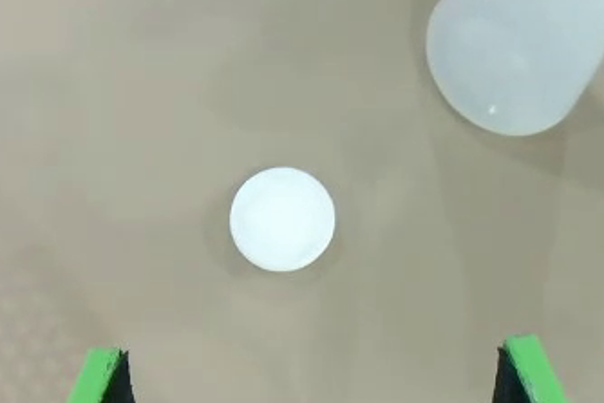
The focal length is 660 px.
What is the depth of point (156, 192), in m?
0.329
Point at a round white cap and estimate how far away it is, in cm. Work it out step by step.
Position in the image: (284, 210)
Edges: (230, 220), (335, 220)
Size in the image = 335 - 230 = 105 px
Physical size ≈ 5.5 cm
Distance = focal length × physical size / size in the image = 660 × 5.5 / 105 = 34.6 cm
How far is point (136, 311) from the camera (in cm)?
30.9
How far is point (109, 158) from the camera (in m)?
0.328
